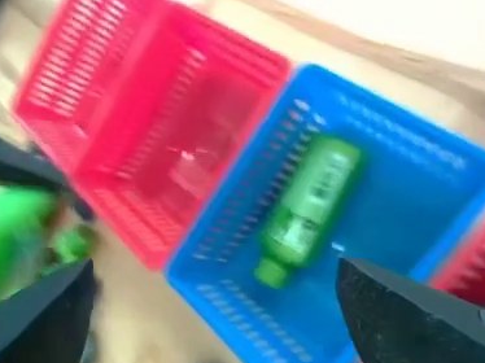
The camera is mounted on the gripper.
Input: If the image centre were the origin and the x-axis pointed left, would the blue basket @ (429, 179)'s x value be positive or negative? Format: JSON
Output: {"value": "negative"}
Input: Would shifting the gripper to the right, as the camera sees it, shrink its sideways misalignment with the green bottle @ (304, 215)? Format: JSON
Output: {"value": "yes"}
Input: Would nudging the camera rightward bring the blue basket @ (429, 179) closer to the middle of the view? Format: JSON
Output: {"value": "yes"}
Input: On which side should I place a label so it stays clear of the red basket @ (151, 88), left or right? Format: JSON
Output: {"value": "right"}
